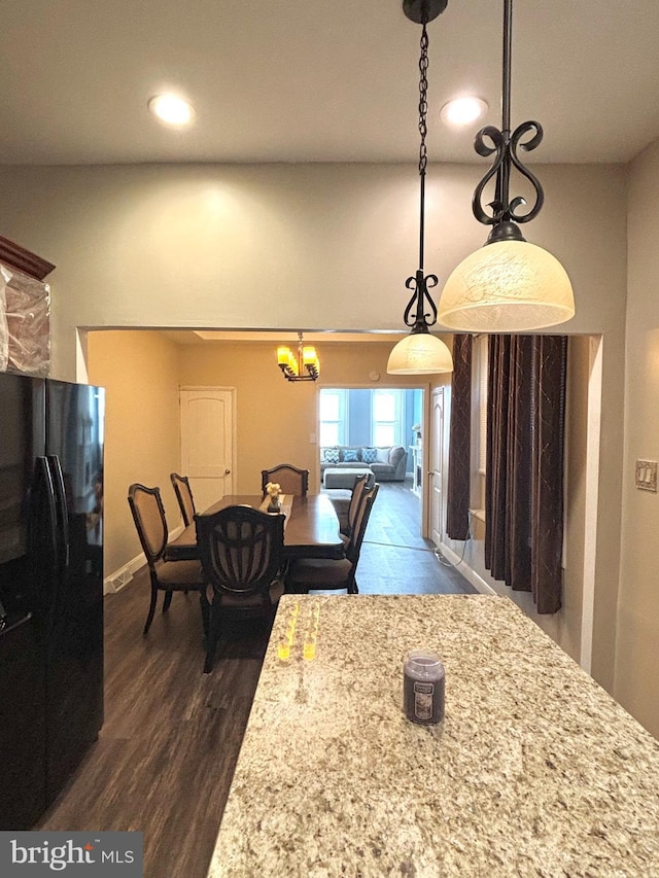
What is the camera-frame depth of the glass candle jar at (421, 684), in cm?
102.7
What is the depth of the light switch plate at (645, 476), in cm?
212.9
